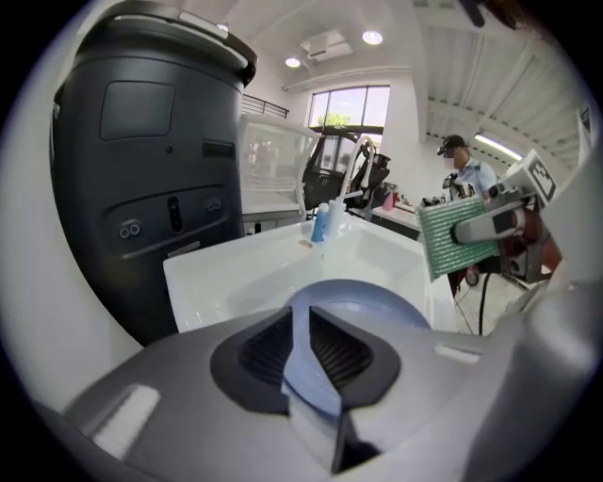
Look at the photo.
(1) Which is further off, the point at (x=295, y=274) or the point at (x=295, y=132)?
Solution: point at (x=295, y=132)
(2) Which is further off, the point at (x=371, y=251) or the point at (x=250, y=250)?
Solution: point at (x=371, y=251)
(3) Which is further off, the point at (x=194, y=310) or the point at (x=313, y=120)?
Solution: point at (x=313, y=120)
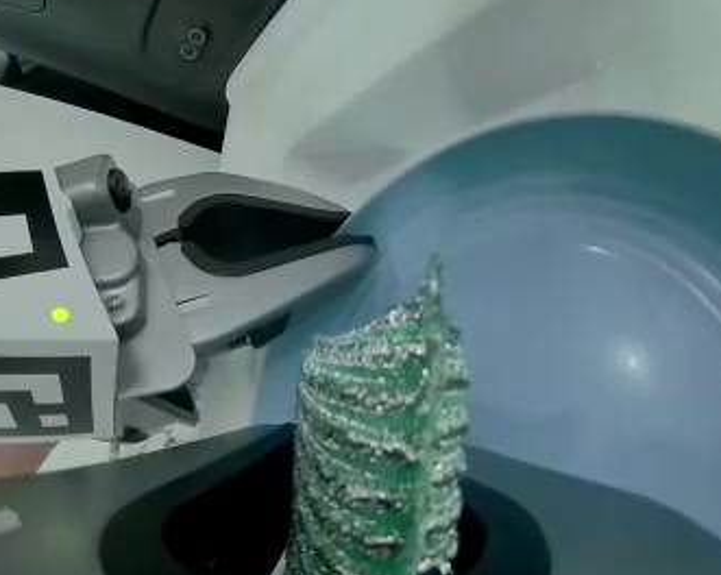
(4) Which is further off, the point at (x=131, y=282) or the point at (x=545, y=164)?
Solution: point at (x=545, y=164)
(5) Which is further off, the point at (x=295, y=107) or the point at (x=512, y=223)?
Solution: point at (x=295, y=107)
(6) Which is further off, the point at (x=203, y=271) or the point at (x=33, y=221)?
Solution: point at (x=203, y=271)
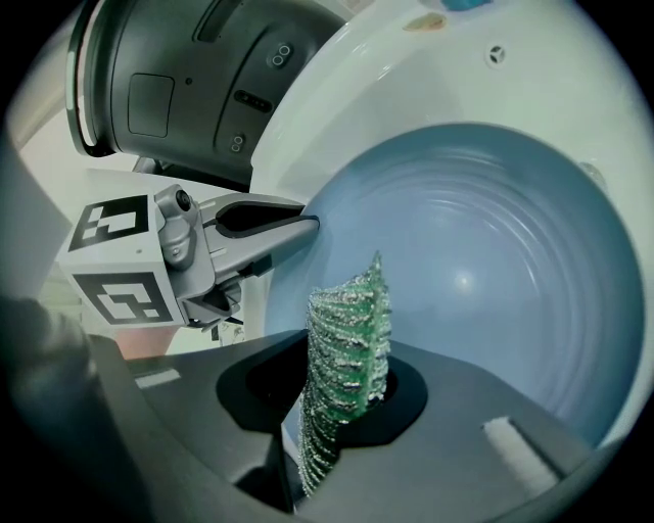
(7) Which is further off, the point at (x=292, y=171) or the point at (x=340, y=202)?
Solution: point at (x=292, y=171)
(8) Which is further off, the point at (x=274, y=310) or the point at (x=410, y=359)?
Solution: point at (x=274, y=310)
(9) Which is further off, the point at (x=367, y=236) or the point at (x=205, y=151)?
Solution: point at (x=205, y=151)
